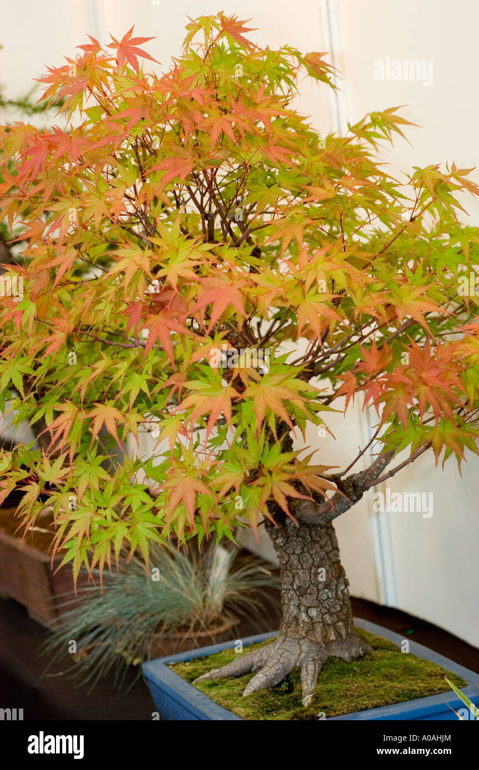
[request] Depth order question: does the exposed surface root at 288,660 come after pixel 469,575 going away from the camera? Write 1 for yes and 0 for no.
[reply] 0
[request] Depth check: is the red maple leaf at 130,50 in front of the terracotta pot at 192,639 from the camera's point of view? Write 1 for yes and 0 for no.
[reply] 1
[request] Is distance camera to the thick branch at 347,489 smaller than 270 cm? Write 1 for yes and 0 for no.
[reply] 1
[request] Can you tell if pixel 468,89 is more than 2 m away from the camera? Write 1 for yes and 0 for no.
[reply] 0
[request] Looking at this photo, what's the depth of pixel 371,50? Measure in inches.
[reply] 58.7 in
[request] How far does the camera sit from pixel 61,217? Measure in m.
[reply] 1.044 m
